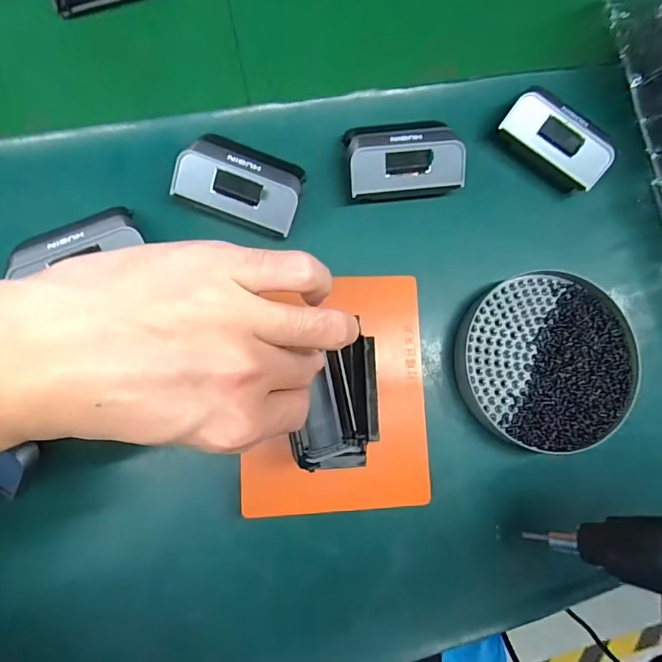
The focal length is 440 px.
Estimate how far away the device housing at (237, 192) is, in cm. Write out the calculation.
Edges: (176, 159), (298, 205)
Actual span ~ 8.2 cm
Apparent span = sqrt((298 - 176)**2 + (205 - 159)**2) = 130 px
Distance from the camera = focal length * actual span / apparent span = 440 * 8.2 / 130 = 27.8 cm
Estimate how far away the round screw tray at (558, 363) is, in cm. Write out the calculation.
Edges: (453, 366), (640, 366)
Actual span ~ 12.2 cm
Apparent span = 640 - 453 = 187 px
Distance from the camera = focal length * actual span / apparent span = 440 * 12.2 / 187 = 28.7 cm
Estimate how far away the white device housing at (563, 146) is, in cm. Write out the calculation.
Edges: (511, 106), (605, 173)
Actual span ~ 7.9 cm
Apparent span = sqrt((605 - 511)**2 + (173 - 106)**2) = 115 px
Distance from the camera = focal length * actual span / apparent span = 440 * 7.9 / 115 = 30.2 cm
